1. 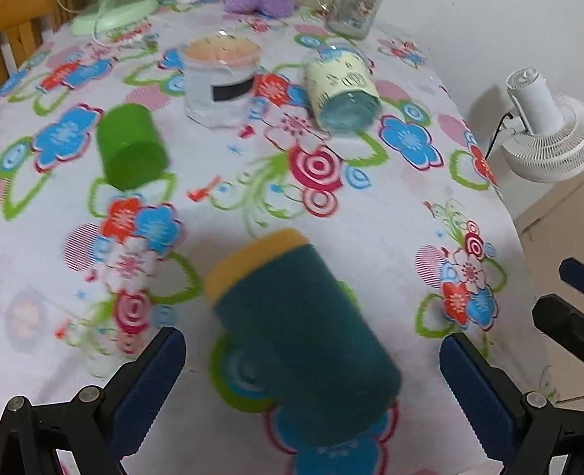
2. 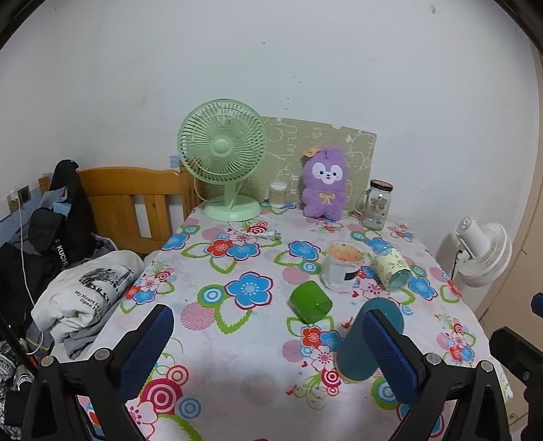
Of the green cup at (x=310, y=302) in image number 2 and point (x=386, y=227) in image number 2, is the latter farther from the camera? yes
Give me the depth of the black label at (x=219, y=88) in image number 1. 22.3cm
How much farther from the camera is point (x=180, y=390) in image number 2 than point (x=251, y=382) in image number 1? 3.1cm
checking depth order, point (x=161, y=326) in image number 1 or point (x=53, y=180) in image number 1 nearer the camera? point (x=161, y=326) in image number 1
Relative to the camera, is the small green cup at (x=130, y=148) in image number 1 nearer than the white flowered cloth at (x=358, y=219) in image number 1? yes
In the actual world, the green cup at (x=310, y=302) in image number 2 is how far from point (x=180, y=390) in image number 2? 21.7cm
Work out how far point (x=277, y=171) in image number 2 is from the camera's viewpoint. 73.9cm
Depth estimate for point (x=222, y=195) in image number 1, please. 22.9cm
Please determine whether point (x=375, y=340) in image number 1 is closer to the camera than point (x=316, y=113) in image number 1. yes
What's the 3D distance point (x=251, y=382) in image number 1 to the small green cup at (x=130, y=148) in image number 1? 17.4cm
